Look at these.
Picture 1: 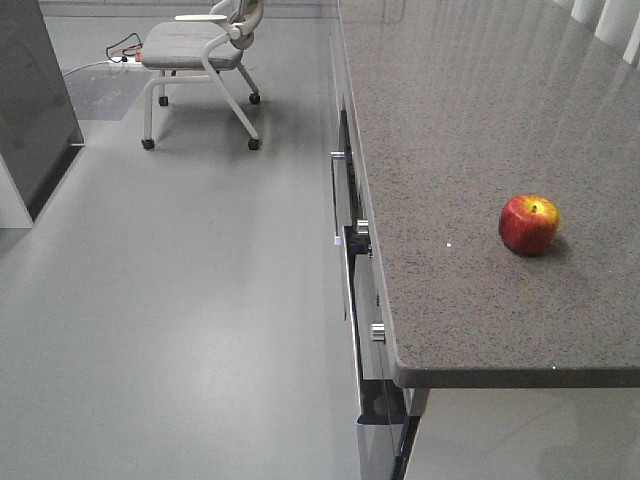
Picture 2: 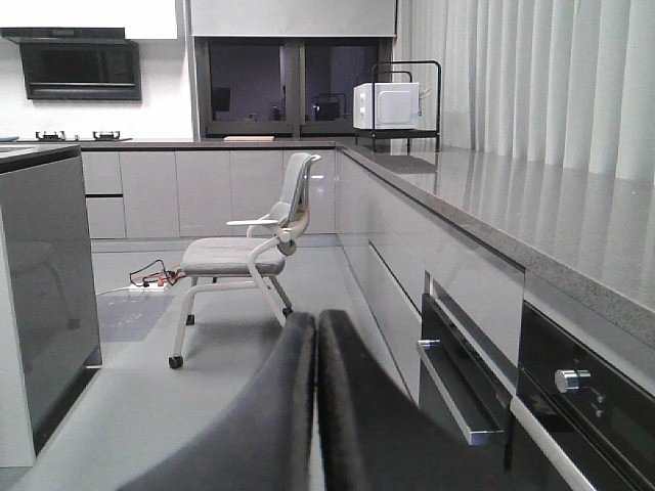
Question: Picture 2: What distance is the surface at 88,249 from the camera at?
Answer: 6.7 feet

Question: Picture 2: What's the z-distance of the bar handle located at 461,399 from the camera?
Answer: 3.8 feet

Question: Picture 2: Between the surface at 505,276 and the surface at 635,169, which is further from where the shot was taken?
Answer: the surface at 635,169

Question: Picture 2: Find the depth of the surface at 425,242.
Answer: 4.7 feet

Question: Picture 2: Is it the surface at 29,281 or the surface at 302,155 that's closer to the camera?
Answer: the surface at 29,281

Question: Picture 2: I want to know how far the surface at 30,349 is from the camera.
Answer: 5.1 feet

